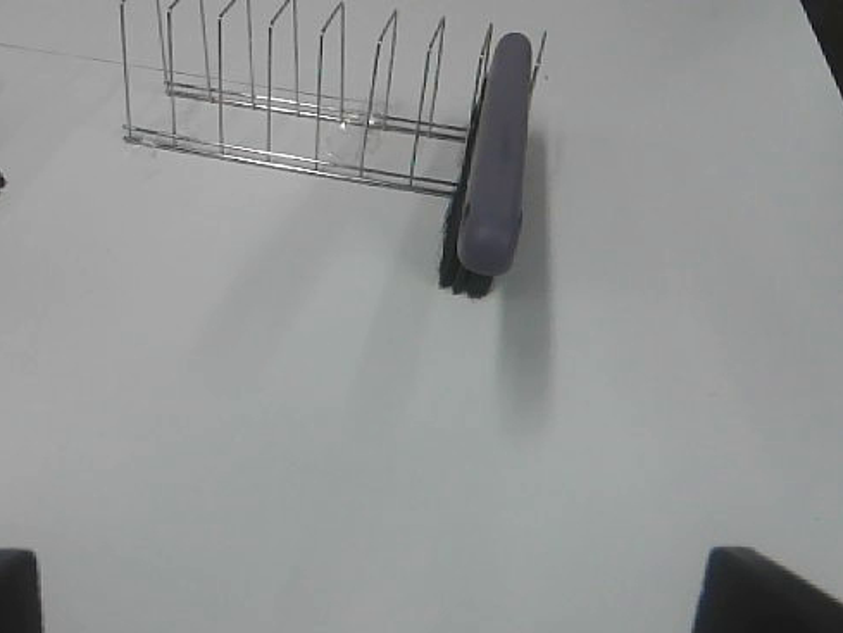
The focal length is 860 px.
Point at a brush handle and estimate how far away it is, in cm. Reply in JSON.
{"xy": [493, 199], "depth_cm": 39.6}
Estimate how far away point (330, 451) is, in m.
0.46
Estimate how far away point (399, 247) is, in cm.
59.6
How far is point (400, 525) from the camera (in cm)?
43.4
